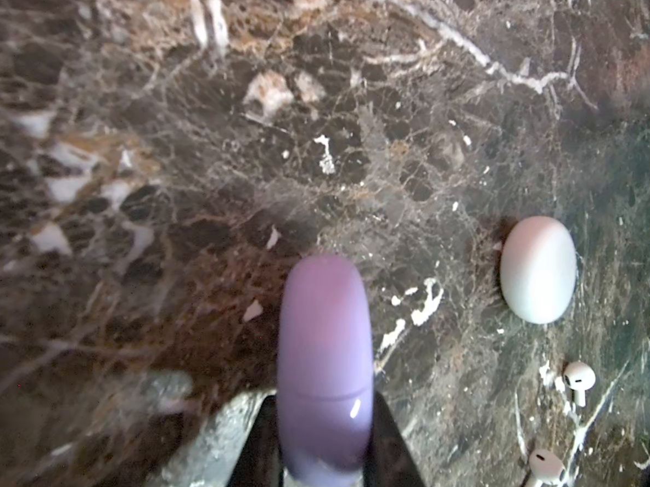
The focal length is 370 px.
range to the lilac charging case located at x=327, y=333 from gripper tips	25 mm
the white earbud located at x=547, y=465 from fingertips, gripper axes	124 mm right, then 126 mm down, then 59 mm forward
